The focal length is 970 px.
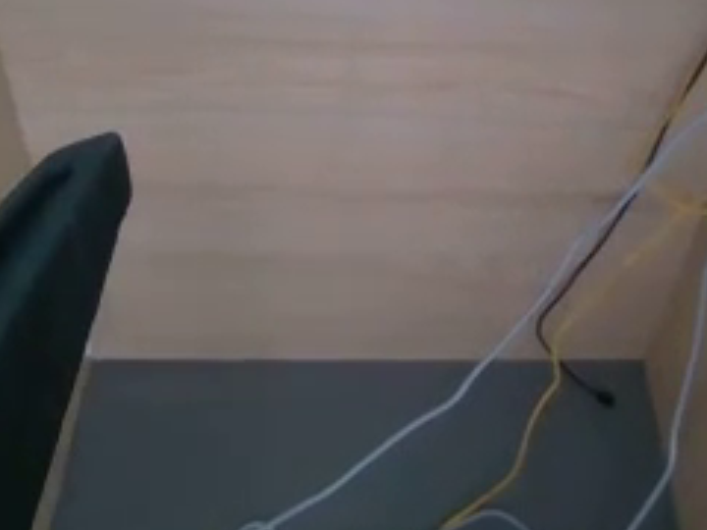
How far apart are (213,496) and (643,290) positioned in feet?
1.883

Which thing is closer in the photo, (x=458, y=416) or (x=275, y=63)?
(x=275, y=63)

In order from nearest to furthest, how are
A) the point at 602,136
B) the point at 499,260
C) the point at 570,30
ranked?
the point at 570,30 → the point at 602,136 → the point at 499,260

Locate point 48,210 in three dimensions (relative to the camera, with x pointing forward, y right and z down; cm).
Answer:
(11.7, -3.5, -0.6)

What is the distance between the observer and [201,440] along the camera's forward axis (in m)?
1.233

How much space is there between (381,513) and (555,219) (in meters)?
0.405

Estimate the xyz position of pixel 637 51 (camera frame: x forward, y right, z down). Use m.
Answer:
(0.913, 0.275, -0.206)

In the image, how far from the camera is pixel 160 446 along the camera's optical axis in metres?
1.229

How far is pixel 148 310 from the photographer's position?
4.014 feet

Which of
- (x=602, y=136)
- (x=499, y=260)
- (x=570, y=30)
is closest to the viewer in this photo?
(x=570, y=30)

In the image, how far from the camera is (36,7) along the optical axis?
2.904ft

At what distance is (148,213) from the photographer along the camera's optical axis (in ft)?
3.578

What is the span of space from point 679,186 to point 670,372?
0.265 m

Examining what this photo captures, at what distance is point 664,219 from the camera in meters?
1.082

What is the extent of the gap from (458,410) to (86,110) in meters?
0.587

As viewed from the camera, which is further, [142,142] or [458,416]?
[458,416]

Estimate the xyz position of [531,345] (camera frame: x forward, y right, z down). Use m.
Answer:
(1.267, 0.234, 0.106)

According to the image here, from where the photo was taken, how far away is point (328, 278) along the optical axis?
117.3cm

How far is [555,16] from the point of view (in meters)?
0.885

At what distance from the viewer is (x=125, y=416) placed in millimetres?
1253

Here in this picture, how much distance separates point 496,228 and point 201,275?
35.0 centimetres

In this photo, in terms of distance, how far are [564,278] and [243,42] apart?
496 millimetres

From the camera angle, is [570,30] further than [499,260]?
No
